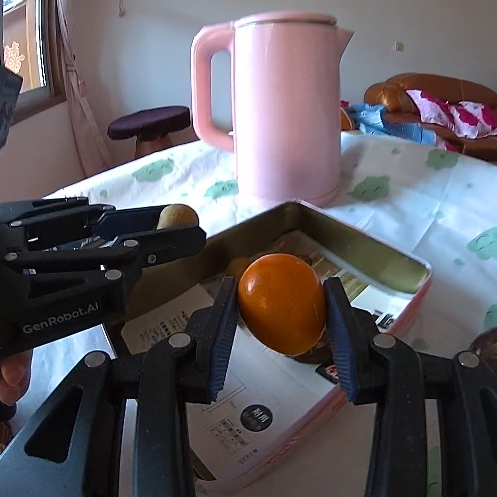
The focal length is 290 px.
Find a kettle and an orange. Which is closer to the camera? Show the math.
Kettle: pixel (284, 142), depth ≈ 31.4 cm
Orange: pixel (279, 297), depth ≈ 10.0 cm
Depths: 10.0 < 31.4
Closer to the camera: orange
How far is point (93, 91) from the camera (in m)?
1.875
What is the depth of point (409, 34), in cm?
229.5
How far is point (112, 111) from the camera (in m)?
2.010
